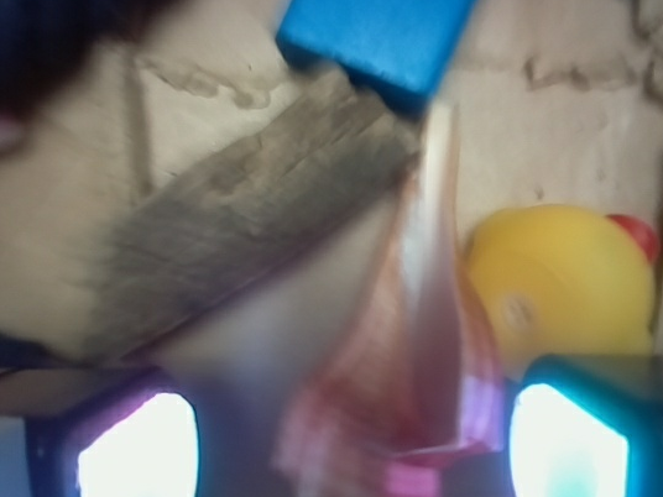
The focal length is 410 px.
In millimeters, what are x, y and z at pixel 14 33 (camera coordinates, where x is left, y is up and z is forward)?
(53, 36, 63)

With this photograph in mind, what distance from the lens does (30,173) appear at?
0.08 metres

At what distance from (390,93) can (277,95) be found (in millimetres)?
22

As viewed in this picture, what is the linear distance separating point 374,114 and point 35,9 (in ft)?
0.20

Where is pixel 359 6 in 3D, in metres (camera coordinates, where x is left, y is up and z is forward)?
(-0.005, 0.041, 0.067)

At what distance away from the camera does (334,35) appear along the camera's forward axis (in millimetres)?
67

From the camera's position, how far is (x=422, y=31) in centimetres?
6.7

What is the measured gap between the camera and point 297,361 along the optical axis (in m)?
0.08

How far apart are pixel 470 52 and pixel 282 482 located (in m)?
0.09

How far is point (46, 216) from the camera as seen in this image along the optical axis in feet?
0.25

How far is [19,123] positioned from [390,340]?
0.08m

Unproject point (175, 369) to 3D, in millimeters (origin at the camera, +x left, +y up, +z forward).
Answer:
(31, -24, 79)

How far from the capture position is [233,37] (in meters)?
0.08

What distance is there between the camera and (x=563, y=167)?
0.254 ft

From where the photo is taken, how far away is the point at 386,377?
7.3 centimetres

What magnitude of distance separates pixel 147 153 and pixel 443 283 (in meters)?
0.06

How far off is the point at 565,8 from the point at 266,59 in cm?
6.1

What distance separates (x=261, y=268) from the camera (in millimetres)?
76
